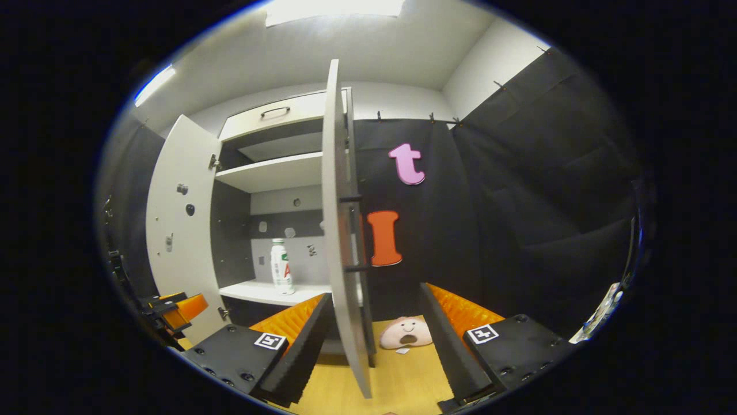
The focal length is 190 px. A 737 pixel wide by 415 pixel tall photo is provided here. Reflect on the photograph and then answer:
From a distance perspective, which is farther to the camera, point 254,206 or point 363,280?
point 254,206

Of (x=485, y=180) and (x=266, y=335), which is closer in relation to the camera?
(x=266, y=335)

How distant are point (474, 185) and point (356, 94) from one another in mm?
1622

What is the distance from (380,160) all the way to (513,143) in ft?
2.433

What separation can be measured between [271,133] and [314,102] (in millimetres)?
209

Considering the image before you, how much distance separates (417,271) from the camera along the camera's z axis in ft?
3.017

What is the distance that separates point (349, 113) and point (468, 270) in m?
1.035

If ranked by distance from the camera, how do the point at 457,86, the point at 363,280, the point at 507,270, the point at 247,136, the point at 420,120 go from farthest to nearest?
1. the point at 457,86
2. the point at 420,120
3. the point at 507,270
4. the point at 247,136
5. the point at 363,280

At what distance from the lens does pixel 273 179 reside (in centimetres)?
65.7

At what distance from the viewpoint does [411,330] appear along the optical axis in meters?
0.623

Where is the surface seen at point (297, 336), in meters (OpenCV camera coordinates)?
(-0.042, 0.082, 0.078)

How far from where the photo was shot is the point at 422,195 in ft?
3.212

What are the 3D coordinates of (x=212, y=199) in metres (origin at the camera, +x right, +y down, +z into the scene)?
(-0.579, -0.051, 0.496)

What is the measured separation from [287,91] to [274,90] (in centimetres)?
22.5

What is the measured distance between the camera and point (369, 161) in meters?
1.011

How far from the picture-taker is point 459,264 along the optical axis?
0.907 m

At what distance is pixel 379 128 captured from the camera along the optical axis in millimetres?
1064

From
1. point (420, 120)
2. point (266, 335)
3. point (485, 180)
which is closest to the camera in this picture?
point (266, 335)

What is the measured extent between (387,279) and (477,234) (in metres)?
0.583

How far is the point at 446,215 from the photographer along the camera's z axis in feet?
3.124

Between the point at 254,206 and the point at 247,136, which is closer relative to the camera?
the point at 247,136

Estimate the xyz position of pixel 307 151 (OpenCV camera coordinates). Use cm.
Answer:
(-28.6, -31.9, 78.3)

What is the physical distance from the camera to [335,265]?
7.68 inches
